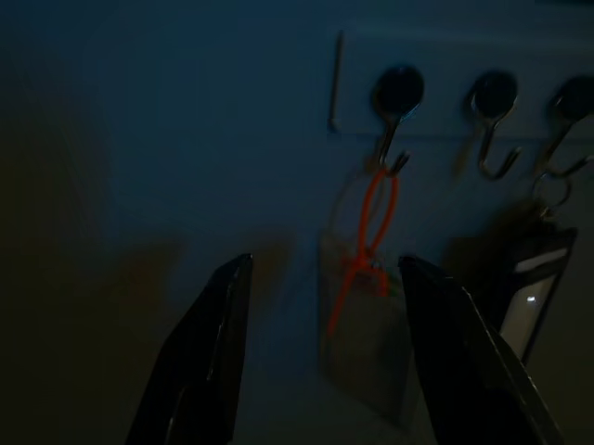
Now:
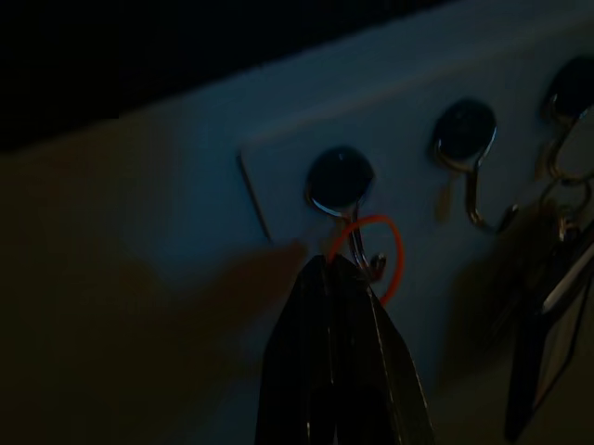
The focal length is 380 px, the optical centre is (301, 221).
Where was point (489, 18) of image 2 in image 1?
[531, 19]
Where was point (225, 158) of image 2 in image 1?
[335, 37]
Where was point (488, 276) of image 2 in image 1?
[476, 246]
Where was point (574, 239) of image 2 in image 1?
[550, 229]
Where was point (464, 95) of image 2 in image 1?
[500, 69]
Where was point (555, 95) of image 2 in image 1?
[561, 98]
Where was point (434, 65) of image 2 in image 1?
[487, 36]
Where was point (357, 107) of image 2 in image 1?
[429, 41]
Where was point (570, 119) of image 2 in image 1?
[567, 121]
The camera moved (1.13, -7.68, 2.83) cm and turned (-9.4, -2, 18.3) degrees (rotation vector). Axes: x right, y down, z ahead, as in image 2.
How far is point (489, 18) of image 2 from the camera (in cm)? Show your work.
Same point in image 1: (531, 19)
Lens distortion: small
With the camera's turn undone = (531, 19) rotated by (9.4, 2, -18.3) degrees = (483, -152)
Disparity in y = -152 - 18 = -170 px
Pixels from centre = -152 - 221 = -373 px
Depth = (focal length * move down - pixels from centre * move ahead) / disparity = (380 * (-7.68) - (-373) * 2.83) / (-170) = (-2918.4 - (-1055.59)) / (-170) = -1862.81 / (-170) = 11.0 cm
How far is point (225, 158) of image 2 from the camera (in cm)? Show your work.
Same point in image 1: (335, 37)
Lens distortion: small
With the camera's turn undone = (335, 37) rotated by (9.4, 2, -18.3) degrees = (276, -51)
Disparity in y = -51 - 158 = -209 px
Pixels from centre = -51 - 221 = -272 px
Depth = (focal length * move down - pixels from centre * move ahead) / disparity = (380 * (-7.68) - (-272) * 2.83) / (-209) = (-2918.4 - (-769.76)) / (-209) = -2148.64 / (-209) = 10.3 cm
